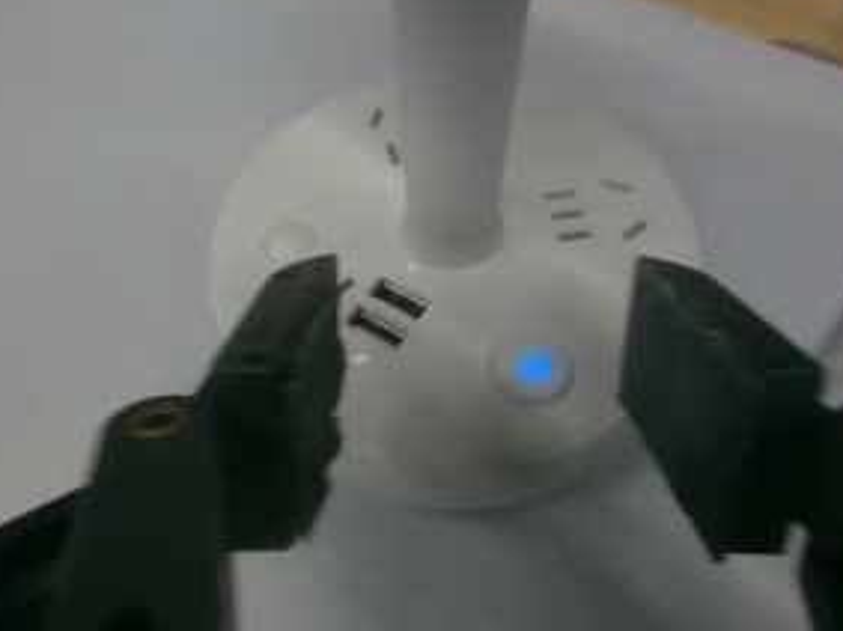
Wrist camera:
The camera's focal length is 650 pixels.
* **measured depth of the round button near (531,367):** 13 cm
